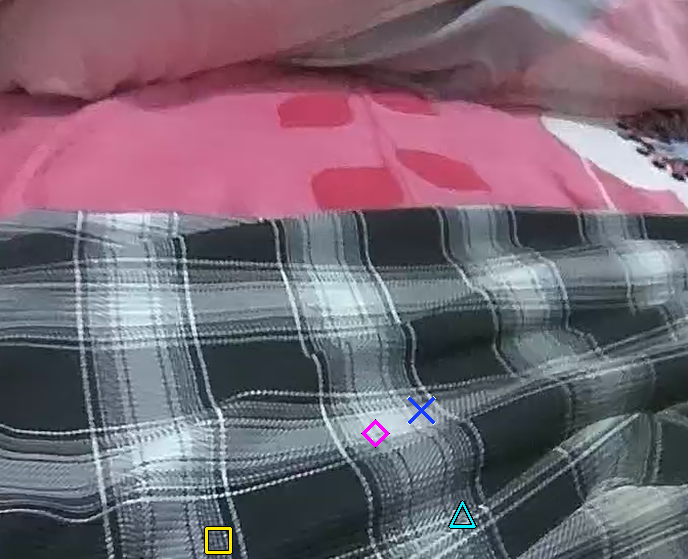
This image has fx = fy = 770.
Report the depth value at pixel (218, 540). 0.165m
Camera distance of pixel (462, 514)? 0.188m
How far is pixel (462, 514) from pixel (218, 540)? 0.063m
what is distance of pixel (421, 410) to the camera 0.211m
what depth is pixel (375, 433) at 0.199m
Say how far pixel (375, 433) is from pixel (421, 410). 0.018m
